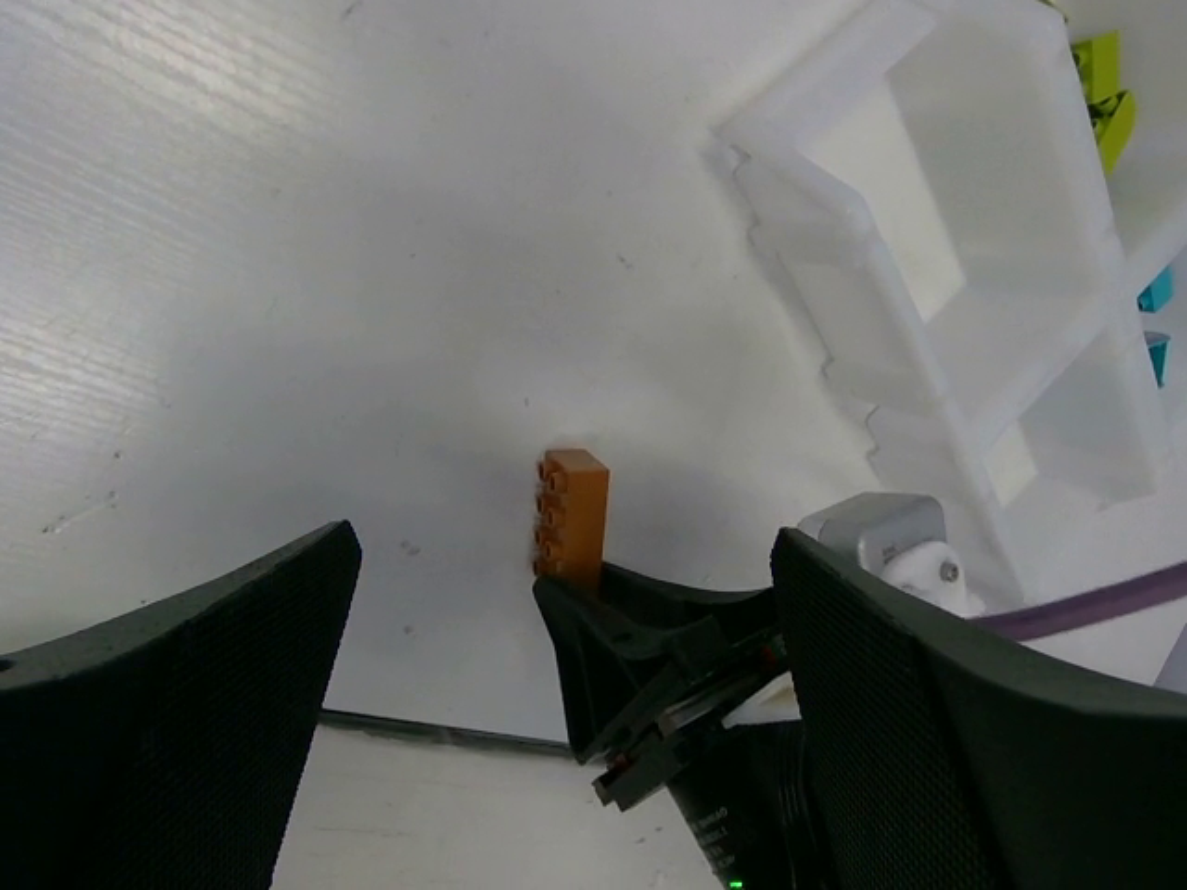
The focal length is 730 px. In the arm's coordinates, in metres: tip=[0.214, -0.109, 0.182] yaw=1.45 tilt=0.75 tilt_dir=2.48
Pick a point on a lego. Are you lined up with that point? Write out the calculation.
Lego: at (575, 481)
Going straight down, the gripper lands at: (400, 394)
Error right in the image ≈ 0.067 m
Error up in the image ≈ -0.037 m
Image right, in the arm's axes = (cos(yaw), sin(yaw)) = (cos(1.45), sin(1.45)) = (0.121, 0.993)
Image up, in the arm's axes = (-sin(yaw), cos(yaw)) = (-0.993, 0.121)
Move = error right * image right + error up * image up = 0.067 * (0.121, 0.993) + (-0.037) * (-0.993, 0.121) = (0.045, 0.062) m
Goal = tip + move = (0.214, -0.109) + (0.045, 0.062) = (0.259, -0.047) m
Length of the move = sqrt(0.045^2 + 0.062^2) = 0.077 m
Lined up (within 0.02 m)? 0.077 >= 0.02, so no
